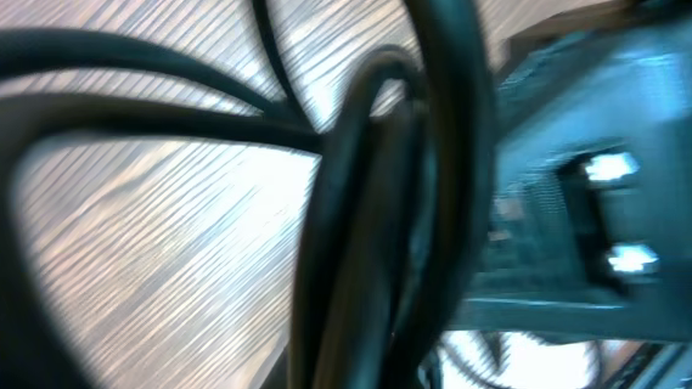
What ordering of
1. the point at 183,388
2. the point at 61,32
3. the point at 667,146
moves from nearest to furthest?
the point at 667,146 → the point at 183,388 → the point at 61,32

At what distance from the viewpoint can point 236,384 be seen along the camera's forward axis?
67mm

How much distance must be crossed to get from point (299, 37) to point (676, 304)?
0.968ft

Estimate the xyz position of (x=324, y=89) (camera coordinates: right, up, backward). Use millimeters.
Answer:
(-17, 81, -306)

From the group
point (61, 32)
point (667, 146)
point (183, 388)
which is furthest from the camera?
point (61, 32)

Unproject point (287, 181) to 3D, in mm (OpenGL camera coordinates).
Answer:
(-43, 9, -297)

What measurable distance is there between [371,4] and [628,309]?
0.300m

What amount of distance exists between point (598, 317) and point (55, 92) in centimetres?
33.0

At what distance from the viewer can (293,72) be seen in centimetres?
30.6

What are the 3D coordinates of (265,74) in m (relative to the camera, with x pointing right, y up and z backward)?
(-0.061, 0.092, -0.304)

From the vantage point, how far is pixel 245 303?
0.285 m

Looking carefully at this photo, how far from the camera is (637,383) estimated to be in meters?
0.285

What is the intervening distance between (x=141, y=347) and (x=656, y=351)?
1.237 feet

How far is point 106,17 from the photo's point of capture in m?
0.301

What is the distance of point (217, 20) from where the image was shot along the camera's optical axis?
30.6 centimetres

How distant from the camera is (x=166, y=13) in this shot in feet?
0.998

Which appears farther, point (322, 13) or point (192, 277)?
point (322, 13)

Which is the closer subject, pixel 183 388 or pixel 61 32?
pixel 183 388

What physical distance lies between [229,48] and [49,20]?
134 millimetres

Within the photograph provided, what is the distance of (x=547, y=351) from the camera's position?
0.969 feet

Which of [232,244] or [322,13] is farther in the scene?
[322,13]

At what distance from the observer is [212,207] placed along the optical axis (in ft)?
0.953

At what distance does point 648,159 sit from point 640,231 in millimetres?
15
